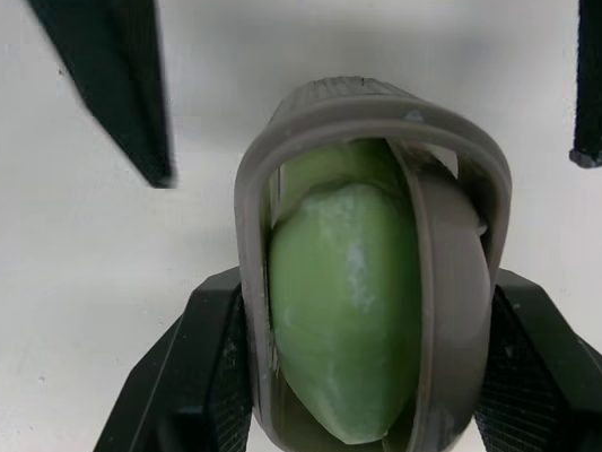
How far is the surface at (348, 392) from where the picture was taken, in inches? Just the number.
2.5
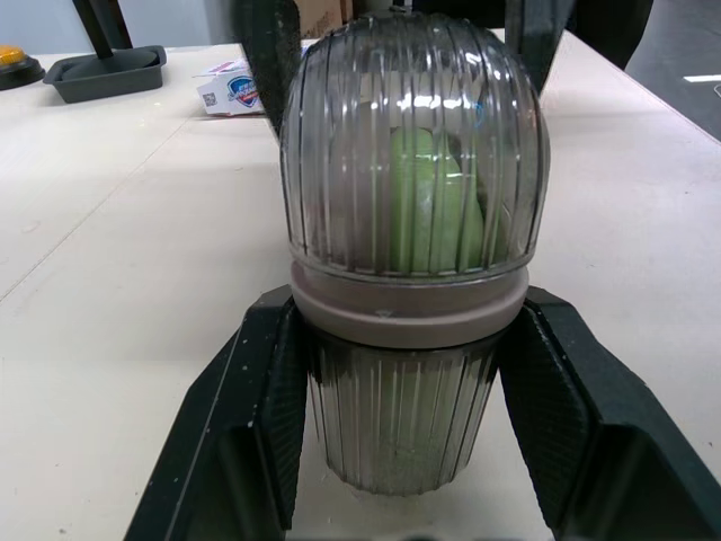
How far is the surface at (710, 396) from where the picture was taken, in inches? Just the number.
5.7
